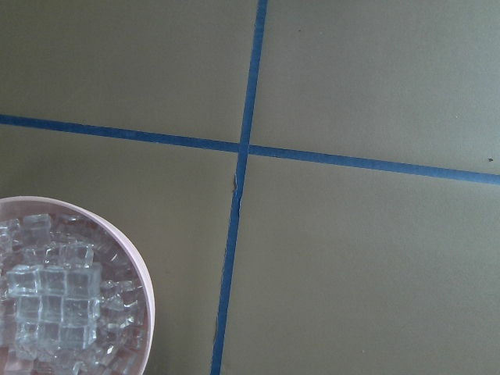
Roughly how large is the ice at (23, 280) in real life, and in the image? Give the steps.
Physical span ~ 2.7 cm
Edge pixels: (8, 280), (38, 280)
Apparent span = 38 - 8 = 30 px
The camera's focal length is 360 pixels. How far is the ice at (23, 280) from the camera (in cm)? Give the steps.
Distance from the camera = focal length * physical span / apparent span = 360 * 2.7 / 30 = 32.4 cm
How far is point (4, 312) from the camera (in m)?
0.330
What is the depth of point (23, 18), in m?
0.388
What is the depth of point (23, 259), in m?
0.330
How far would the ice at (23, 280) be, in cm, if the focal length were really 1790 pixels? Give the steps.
Distance from the camera = focal length * physical span / apparent span = 1790 * 2.7 / 30 = 161.1 cm
